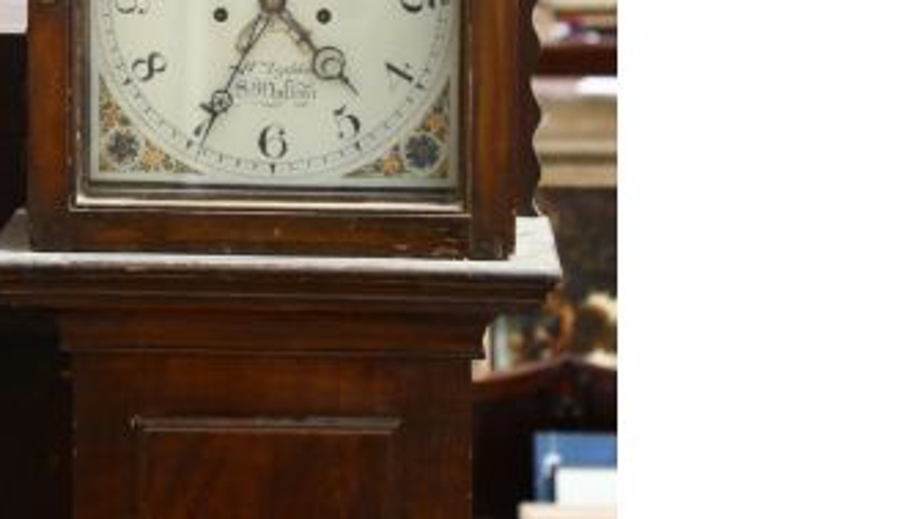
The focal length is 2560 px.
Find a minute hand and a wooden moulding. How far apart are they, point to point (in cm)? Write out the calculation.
Minute hand: pixel (223, 91), depth ≈ 216.0 cm
Wooden moulding: pixel (270, 297), depth ≈ 212.2 cm
Difference across the image ≈ 17.4 cm
Depth difference = 216.0 − 212.2 = 3.8 cm
Straight-line distance = √(difference across the image² + depth difference²) = √(17.4² + 3.8²) = 17.8 cm
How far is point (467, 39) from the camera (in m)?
2.109
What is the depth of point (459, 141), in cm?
212.4
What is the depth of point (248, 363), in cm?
217.8
